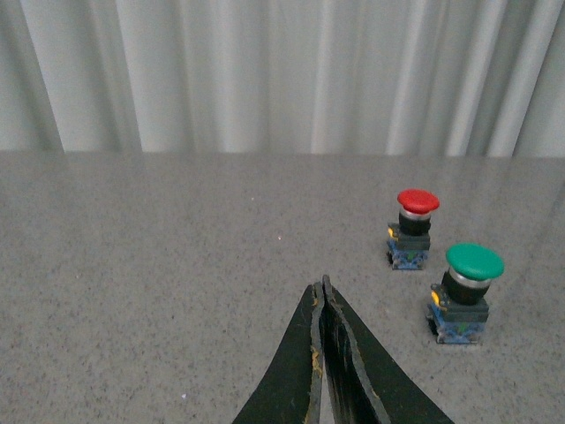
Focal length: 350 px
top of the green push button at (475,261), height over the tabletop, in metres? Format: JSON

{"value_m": 0.08}

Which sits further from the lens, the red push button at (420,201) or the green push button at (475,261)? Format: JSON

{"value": "red push button"}

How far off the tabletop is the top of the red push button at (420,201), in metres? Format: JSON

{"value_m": 0.08}

